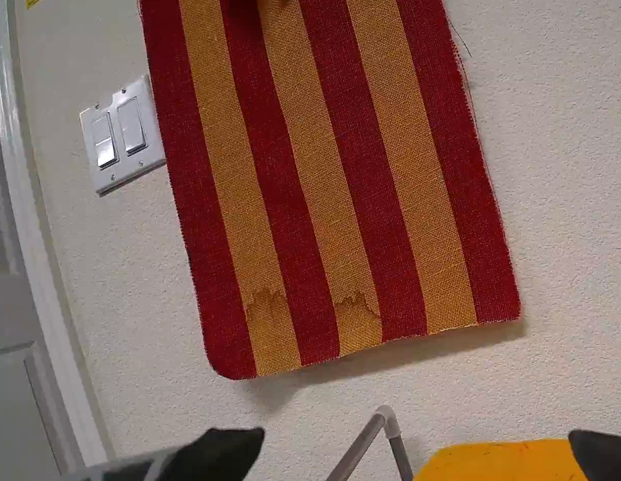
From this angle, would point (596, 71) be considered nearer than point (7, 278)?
Yes

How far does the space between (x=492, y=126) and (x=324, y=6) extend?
220mm

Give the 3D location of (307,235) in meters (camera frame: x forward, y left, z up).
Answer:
(0.542, 0.006, 0.007)

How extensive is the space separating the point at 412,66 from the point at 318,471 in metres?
0.445

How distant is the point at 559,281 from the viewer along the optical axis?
0.443 meters

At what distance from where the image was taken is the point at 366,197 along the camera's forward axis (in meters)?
0.518

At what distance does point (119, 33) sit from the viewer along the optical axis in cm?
65.8

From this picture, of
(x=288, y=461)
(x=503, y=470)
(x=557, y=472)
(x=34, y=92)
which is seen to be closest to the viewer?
(x=557, y=472)

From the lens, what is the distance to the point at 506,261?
1.490 feet

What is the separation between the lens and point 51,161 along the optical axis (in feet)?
2.292

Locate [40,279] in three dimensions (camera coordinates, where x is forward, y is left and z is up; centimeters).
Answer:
(69.0, 36.4, -4.8)

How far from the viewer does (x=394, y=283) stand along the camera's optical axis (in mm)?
503

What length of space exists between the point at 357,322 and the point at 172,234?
0.249m

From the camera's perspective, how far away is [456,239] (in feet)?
1.570

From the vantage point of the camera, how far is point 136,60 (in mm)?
644

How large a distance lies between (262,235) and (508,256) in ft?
0.863

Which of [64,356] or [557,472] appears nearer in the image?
[557,472]

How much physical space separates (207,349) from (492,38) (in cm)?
42.9

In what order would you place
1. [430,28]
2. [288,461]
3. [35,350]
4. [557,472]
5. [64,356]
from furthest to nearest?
[35,350]
[64,356]
[288,461]
[430,28]
[557,472]

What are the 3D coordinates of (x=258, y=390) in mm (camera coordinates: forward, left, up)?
(568, 64, -168)

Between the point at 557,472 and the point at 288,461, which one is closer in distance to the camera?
the point at 557,472

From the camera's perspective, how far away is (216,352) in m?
0.535

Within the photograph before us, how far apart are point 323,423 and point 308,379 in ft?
0.169
